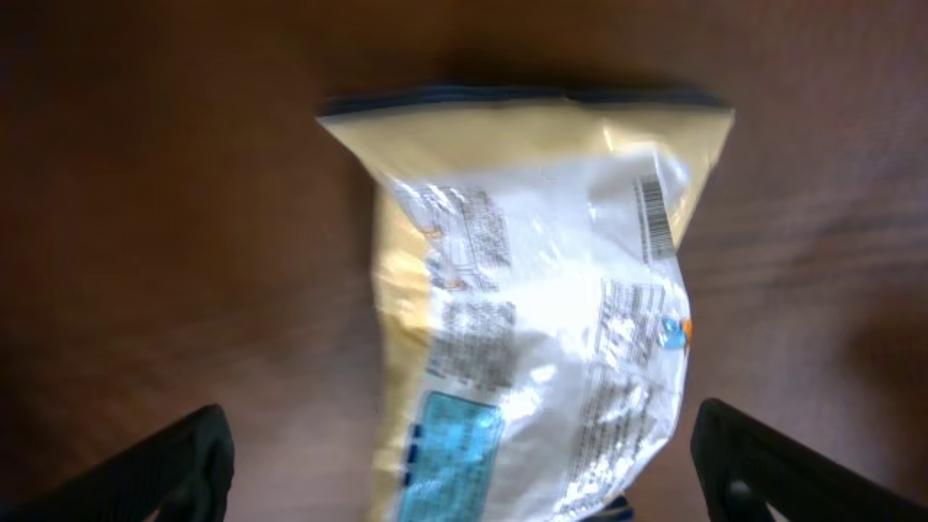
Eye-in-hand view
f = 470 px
Q: Between the barcode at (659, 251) and the image centre, which has the larger pixel x-coordinate, the object or the centre?
A: The object.
Q: Sharing only one half of the picture, right or left, which half would mostly show the barcode?
A: Right.
